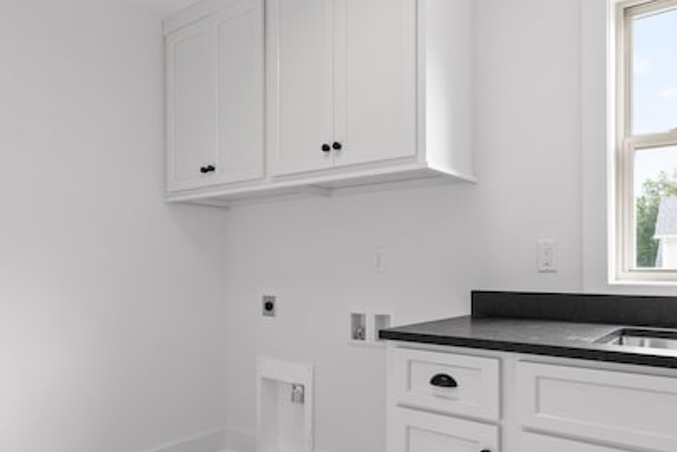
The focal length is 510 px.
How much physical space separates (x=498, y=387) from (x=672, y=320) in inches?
28.5

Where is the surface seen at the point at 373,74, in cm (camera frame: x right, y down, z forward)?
(15, -57, 199)

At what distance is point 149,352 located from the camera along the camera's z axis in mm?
2858

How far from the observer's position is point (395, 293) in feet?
7.65

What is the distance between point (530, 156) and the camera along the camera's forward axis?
1.95 m

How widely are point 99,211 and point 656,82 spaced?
2.57m

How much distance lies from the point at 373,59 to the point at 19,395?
2.10 metres

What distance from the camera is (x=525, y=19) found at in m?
2.01

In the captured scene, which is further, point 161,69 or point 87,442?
point 161,69

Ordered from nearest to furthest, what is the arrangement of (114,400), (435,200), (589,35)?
(589,35)
(435,200)
(114,400)

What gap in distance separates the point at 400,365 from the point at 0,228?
188 centimetres

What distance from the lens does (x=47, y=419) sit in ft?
8.14

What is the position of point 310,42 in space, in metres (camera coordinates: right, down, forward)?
(-0.10, -0.76, 2.24)

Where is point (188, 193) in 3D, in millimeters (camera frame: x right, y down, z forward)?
(-770, -160, 2864)

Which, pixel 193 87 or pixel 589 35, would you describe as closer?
pixel 589 35

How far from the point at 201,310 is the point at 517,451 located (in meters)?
2.21

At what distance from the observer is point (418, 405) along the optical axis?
1.48 metres

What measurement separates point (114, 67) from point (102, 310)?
4.01 ft

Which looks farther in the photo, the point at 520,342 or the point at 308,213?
the point at 308,213

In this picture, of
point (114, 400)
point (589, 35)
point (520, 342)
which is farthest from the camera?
point (114, 400)

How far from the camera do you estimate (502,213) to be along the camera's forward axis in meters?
2.02

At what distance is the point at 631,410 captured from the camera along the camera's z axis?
3.56 feet

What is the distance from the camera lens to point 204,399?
120 inches
